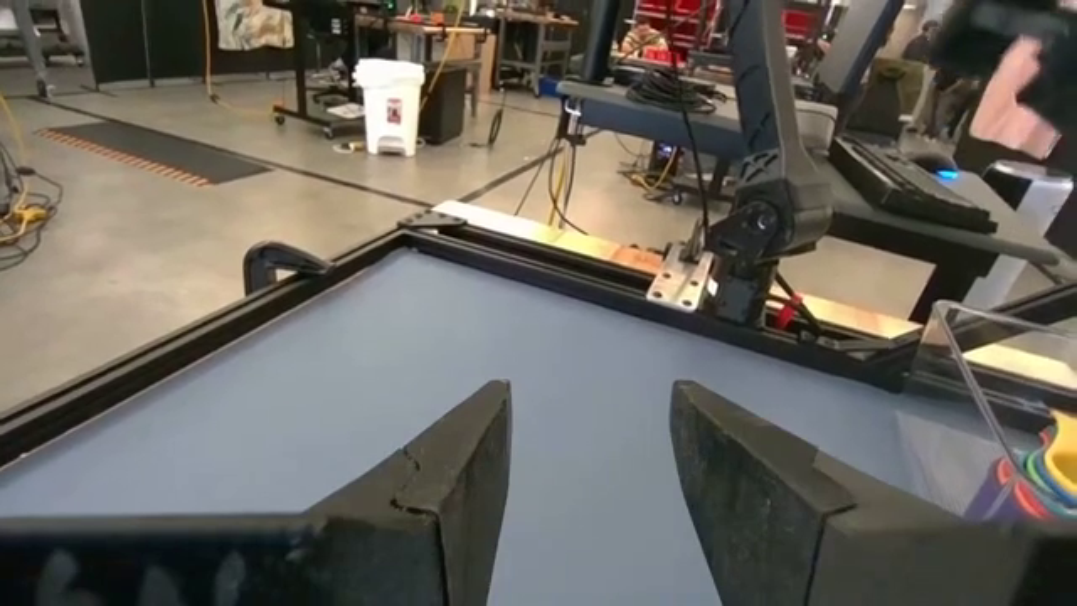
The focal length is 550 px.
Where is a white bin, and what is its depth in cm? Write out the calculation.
Location: (391, 78)
Edge pixels: (385, 151), (390, 62)
Apparent size = √((390 - 385)² + (151 - 62)²) = 89 px
Real size ≈ 59.0 cm
Depth = focal length × real size / apparent size = 550 × 59.0 / 89 = 364.6 cm
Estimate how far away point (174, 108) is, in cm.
424.5
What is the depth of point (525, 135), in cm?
495.2
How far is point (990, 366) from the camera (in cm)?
50.9
